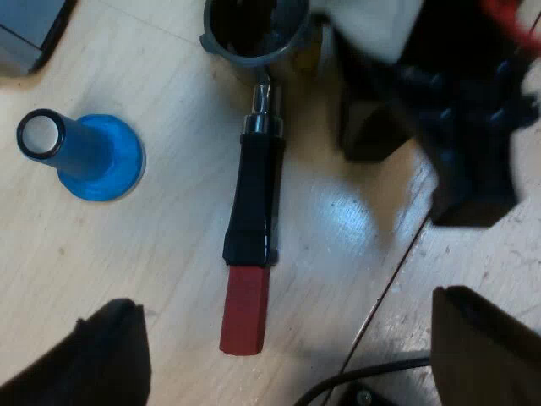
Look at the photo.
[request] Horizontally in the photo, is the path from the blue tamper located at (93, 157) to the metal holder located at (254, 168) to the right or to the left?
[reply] Right.
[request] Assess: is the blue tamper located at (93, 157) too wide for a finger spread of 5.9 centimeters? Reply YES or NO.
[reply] NO.
